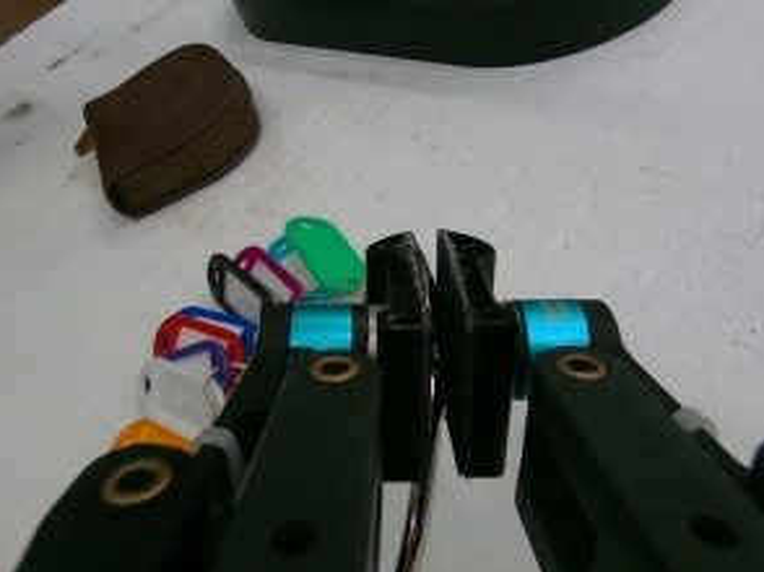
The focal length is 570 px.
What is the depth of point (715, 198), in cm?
18.3
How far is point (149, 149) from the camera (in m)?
0.265
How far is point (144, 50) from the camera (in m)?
0.417
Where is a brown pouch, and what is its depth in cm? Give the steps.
Pixel: (175, 123)
Edge pixels: (102, 171), (246, 82)
Span in the image = sqrt((246 - 102)^2 + (171 - 82)^2) = 169 px
Physical span ≈ 8.1 cm
Distance from the camera = focal length * physical span / span in the image = 570 * 8.1 / 169 = 27.3 cm
